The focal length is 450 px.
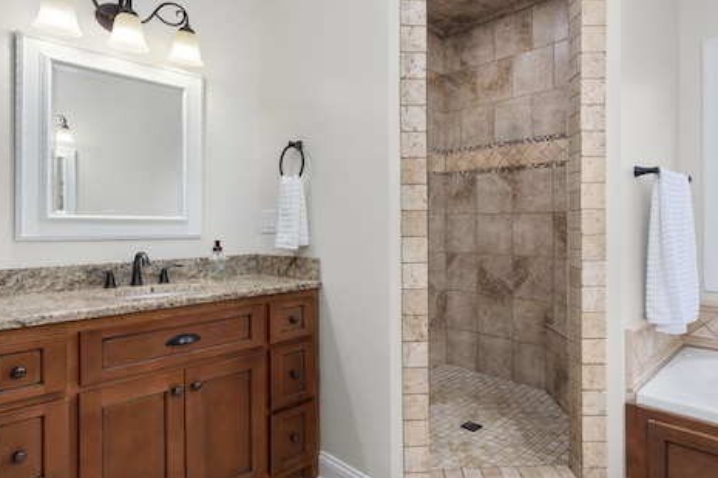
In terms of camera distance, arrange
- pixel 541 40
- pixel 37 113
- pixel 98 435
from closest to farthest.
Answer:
pixel 98 435 < pixel 37 113 < pixel 541 40

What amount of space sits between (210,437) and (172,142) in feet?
4.31

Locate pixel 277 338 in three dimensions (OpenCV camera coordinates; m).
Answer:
(-0.33, 0.41, 1.91)

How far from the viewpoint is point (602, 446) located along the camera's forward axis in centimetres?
170

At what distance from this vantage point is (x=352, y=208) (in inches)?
74.6

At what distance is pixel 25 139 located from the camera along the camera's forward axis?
1807 mm

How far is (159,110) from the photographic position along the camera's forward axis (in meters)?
2.15

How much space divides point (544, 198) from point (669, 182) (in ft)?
3.04

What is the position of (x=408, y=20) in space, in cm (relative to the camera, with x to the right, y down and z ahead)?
(20, -84, 170)

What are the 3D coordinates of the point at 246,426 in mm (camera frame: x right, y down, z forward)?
(-432, 733, 1828)

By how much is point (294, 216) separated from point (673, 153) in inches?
77.9

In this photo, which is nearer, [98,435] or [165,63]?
[98,435]

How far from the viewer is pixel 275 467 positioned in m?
1.92

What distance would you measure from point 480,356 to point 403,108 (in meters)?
2.11

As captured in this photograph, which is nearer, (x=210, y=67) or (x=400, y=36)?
(x=400, y=36)

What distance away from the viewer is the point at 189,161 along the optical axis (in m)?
2.23

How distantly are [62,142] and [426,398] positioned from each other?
1.77 meters

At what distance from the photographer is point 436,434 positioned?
228cm

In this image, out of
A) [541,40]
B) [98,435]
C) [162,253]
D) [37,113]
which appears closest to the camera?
[98,435]

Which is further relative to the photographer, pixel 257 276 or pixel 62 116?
pixel 257 276

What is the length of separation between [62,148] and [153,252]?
1.78 ft

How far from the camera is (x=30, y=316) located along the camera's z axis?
135 centimetres

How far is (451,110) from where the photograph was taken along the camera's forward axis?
3.25 metres
